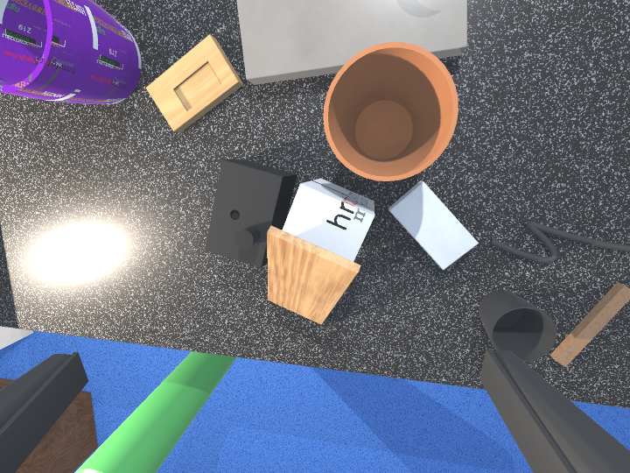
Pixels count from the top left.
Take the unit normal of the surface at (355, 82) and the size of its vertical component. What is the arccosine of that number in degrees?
83
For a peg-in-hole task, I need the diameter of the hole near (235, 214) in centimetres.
0.9
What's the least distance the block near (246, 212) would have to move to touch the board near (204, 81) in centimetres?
5.8
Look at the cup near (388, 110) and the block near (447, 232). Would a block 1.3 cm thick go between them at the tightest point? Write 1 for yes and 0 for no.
1
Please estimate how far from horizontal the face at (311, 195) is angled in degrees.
0
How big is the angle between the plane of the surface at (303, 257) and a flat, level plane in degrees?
48
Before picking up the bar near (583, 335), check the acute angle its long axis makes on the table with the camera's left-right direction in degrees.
60
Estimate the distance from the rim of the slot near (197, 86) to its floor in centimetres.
0.3
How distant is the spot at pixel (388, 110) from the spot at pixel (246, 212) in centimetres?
15.4
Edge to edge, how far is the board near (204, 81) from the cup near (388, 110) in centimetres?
10.9
